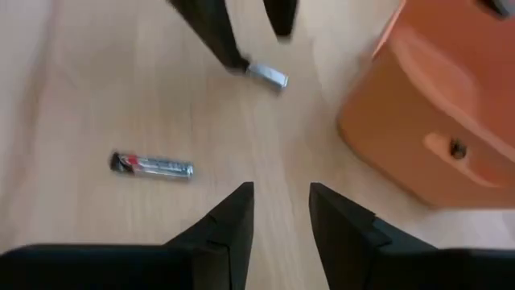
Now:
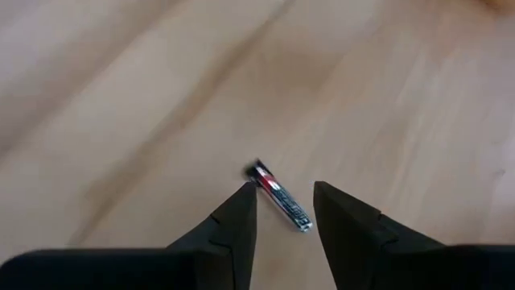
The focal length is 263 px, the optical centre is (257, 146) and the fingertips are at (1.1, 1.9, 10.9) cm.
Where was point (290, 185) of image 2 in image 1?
[159, 150]
